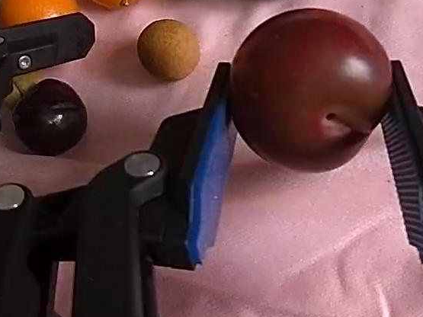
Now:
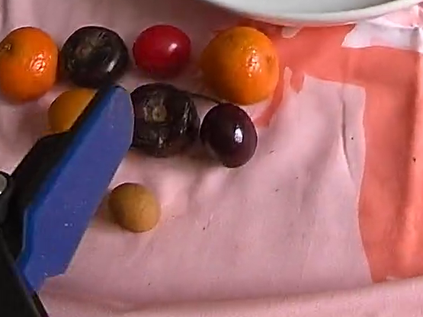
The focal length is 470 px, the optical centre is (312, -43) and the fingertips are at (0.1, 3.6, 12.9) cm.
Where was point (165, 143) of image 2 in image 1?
out of view
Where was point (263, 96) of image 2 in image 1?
out of view
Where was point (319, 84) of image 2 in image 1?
out of view
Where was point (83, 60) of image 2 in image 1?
out of view
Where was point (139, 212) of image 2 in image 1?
[172, 50]
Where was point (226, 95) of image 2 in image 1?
out of view
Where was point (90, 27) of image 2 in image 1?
out of view
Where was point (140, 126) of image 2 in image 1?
out of view
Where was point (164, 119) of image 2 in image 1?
out of view
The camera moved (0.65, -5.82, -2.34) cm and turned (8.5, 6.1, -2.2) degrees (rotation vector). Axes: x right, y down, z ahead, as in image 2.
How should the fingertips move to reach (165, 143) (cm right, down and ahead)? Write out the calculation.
In image 1: out of view, so can't triangulate
Depth by eye ≈ 20.5 cm
Right of the camera ≈ -7.1 cm
Down from the camera ≈ 8.9 cm
Offset = (right, down, depth) − fingertips = (-7.1, 8.9, 20.5) − (0.1, 3.6, 12.9) = (-7.2, 5.3, 7.6) cm
Between the fingers? no
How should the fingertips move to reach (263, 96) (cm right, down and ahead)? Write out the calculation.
In image 1: out of view, so can't triangulate
Depth by eye ≈ 22.6 cm
Right of the camera ≈ -2.5 cm
Down from the camera ≈ 6.9 cm
Offset = (right, down, depth) − fingertips = (-2.5, 6.9, 22.6) − (0.1, 3.6, 12.9) = (-2.6, 3.3, 9.7) cm
Between the fingers? no
